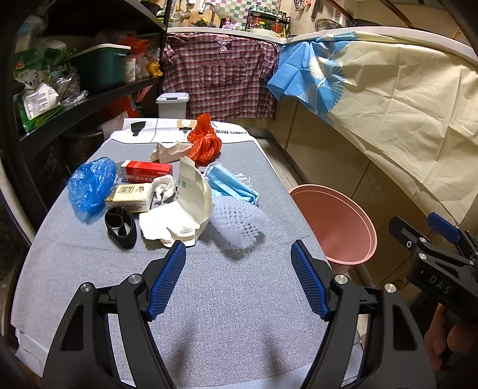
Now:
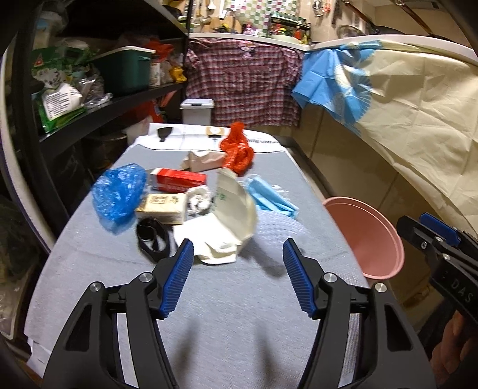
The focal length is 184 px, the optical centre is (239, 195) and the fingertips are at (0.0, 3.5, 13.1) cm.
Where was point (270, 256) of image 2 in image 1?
[227, 239]
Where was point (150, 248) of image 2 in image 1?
[117, 234]
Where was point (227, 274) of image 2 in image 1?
[187, 258]
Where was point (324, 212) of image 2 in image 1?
[288, 197]
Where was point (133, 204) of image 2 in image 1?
[104, 195]
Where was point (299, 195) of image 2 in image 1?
[264, 183]
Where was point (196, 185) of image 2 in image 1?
[161, 175]
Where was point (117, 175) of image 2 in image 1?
[89, 168]
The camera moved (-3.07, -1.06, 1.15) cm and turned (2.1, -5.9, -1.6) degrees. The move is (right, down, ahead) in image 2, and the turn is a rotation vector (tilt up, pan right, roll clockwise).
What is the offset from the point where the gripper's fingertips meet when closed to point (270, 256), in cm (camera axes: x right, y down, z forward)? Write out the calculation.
In image 1: (227, 239)
Lens distortion: too large to triangulate
Depth ≈ 21.2 cm
Right of the camera ≈ 3.7 cm
Down from the camera ≈ 7.4 cm
From the fingertips = (right, down, depth) − fingertips = (3.7, 7.4, 21.2) − (0.0, 3.5, 13.1) = (3.7, 3.9, 8.1) cm
Between the fingers? no
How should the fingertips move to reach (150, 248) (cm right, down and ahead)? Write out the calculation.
In image 1: (117, 234)
Lens distortion: noticeable, but triangulation still works here
Corrected for the turn = (117, 234) rotated by (-2.1, 5.9, 1.6) degrees = (141, 236)
Parallax in y = 236 − 248 = -12 px
Pixels from centre = 236 − 195 = 41 px
Depth = (focal length × move down − pixels from centre × move ahead) ÷ parallax = (184 × (-1.06) − 41 × 1.15) ÷ (-12) = (-195.04 − 47.15) ÷ (-12) = -242.19 ÷ (-12) = 20.2 cm
Right of the camera ≈ -11.0 cm
Down from the camera ≈ 6.6 cm
From the fingertips = (right, down, depth) − fingertips = (-11.0, 6.6, 20.2) − (0.0, 3.5, 13.1) = (-11.0, 3.1, 7.1) cm
Between the fingers? no
